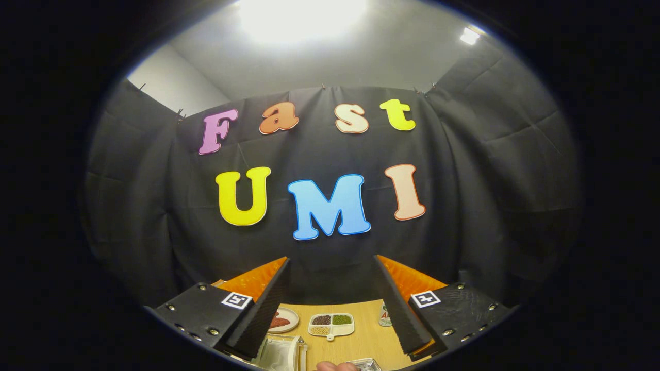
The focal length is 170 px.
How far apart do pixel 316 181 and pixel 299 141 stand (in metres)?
0.221

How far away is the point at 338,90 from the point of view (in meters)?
0.778

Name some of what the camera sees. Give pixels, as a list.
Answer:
- metal mesh basket [368,365]
- wooden table [366,335]
- can [384,315]
- white dish rack [281,353]

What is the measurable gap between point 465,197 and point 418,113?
1.979 ft

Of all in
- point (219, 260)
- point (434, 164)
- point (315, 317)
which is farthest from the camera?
point (434, 164)

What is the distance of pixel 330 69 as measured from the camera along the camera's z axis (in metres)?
1.313

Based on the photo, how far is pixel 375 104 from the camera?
779 millimetres

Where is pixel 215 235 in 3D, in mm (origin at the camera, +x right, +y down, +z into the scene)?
(-553, 228, 617)

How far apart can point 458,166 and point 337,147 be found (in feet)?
2.096

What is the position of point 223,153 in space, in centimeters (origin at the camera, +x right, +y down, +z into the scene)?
(-53.8, -21.4, 66.7)

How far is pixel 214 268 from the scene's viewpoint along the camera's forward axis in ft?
1.950

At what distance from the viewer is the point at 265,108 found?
0.720 m

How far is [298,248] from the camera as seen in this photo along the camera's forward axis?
64.8cm

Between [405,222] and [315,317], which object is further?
[405,222]

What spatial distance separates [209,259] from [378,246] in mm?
815

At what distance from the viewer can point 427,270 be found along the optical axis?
0.629 metres

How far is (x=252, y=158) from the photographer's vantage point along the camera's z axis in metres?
0.681

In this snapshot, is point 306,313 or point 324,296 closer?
point 306,313
